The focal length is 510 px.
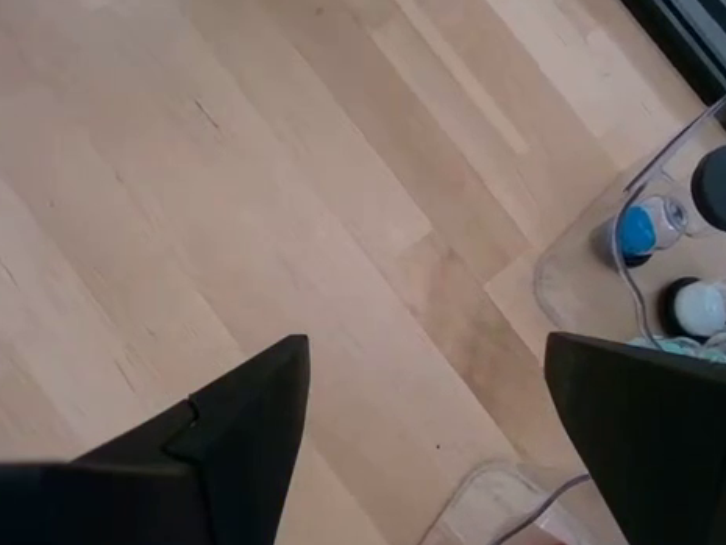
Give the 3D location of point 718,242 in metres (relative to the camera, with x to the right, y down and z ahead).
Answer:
(0.261, -0.022, 0.358)

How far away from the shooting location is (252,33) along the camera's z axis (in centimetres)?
33.4

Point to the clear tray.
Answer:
(701, 133)

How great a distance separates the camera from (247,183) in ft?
1.035

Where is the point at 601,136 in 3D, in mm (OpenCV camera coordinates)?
(174, -99, 360)

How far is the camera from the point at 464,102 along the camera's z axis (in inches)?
13.71

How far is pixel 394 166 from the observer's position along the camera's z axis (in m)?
0.332

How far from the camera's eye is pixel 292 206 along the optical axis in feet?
1.040

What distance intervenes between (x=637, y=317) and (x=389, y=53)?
24.7cm

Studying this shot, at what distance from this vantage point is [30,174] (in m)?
0.298

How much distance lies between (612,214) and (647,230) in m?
0.037

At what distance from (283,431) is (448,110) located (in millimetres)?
301

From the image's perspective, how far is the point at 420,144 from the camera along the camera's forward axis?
13.28 inches

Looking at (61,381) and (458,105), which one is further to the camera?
(458,105)

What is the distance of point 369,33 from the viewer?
13.66 inches

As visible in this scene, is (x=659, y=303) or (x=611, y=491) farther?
(x=659, y=303)

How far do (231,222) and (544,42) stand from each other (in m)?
0.260

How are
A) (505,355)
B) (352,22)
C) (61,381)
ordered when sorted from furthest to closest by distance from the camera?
1. (352,22)
2. (505,355)
3. (61,381)
